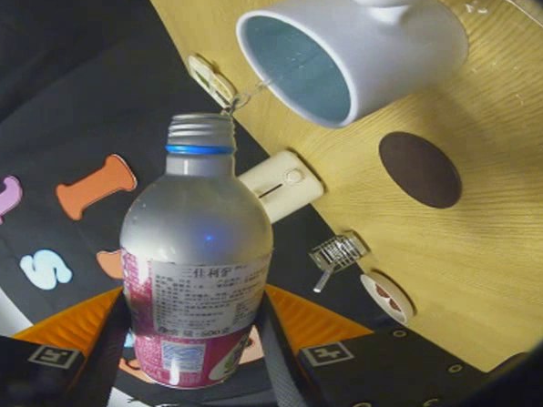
Of pixel (25, 262) and pixel (416, 101), is the latter farther from the camera? (yes/no)
no
Check if pixel (170, 380) is closer to camera than pixel (98, 219). (yes/no)
yes
How long would a straight line from pixel (175, 153) to pixel (170, 380) be (cm)?
about 12.4 cm
Figure out whether pixel (175, 153) or pixel (79, 179) is nearer the camera.
pixel (175, 153)
